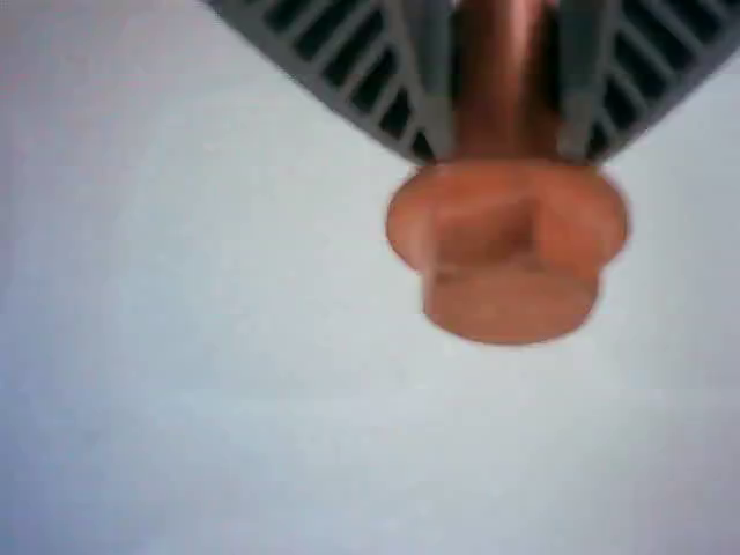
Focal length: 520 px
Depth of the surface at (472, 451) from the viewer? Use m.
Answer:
0.215 m
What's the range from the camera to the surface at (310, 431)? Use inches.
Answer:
8.4 in
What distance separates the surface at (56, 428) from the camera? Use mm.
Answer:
214 mm
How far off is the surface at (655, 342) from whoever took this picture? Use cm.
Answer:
19.5 cm
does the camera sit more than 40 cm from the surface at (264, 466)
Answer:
No
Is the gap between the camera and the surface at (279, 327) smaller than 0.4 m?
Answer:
Yes
